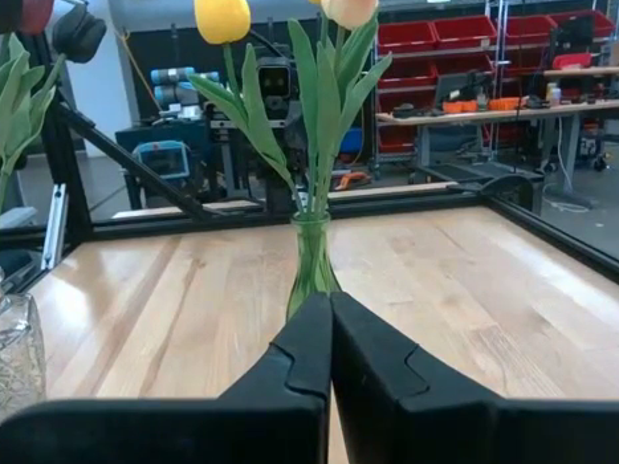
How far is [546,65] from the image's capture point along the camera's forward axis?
393.6cm

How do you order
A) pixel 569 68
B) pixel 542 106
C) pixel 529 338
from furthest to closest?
pixel 569 68, pixel 542 106, pixel 529 338

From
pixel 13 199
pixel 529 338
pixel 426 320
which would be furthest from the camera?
pixel 13 199

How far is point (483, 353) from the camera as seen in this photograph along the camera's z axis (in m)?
0.387

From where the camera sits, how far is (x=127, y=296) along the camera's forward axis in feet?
1.762

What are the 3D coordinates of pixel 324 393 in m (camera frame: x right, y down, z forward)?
(0.002, 0.022, 0.059)

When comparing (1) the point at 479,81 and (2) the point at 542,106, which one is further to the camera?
(1) the point at 479,81

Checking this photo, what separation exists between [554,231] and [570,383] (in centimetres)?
32.3

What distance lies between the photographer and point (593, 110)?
121.55 inches

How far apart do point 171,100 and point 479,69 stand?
3117 mm

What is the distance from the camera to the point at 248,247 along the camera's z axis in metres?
0.672

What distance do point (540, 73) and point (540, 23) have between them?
0.809 meters

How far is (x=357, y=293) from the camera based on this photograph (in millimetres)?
505

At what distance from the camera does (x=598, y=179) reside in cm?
386.1

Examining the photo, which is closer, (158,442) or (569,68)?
(158,442)

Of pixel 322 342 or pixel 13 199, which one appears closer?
pixel 322 342

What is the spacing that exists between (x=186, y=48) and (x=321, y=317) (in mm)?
4987

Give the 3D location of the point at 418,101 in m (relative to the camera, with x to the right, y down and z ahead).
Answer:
(1.062, -1.284, 4.261)

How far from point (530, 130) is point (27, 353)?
4.201m

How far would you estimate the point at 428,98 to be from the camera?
4222 mm

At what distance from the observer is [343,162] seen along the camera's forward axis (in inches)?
163.38

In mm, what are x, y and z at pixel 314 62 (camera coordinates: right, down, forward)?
(3, -114, 289)

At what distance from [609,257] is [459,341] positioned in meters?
0.254
